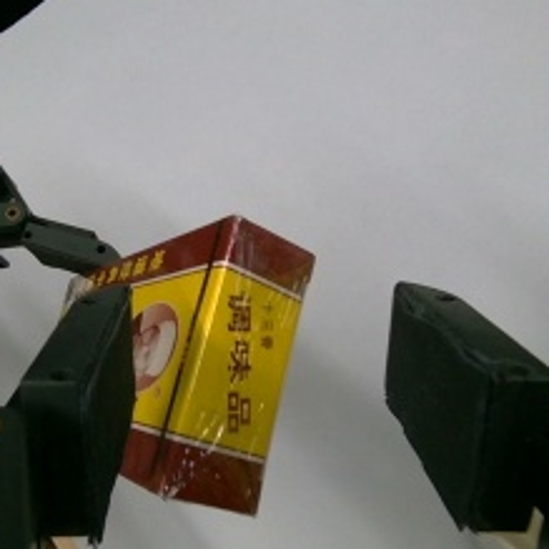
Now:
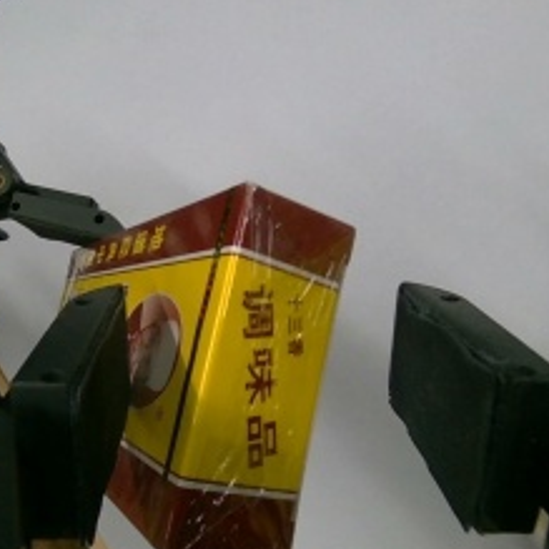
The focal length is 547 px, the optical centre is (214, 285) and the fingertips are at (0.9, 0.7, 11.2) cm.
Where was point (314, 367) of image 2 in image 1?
[281, 358]
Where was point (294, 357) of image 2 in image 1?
[265, 349]
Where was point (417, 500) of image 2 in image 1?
[375, 499]
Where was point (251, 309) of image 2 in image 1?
[235, 309]
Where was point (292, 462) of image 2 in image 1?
[261, 431]
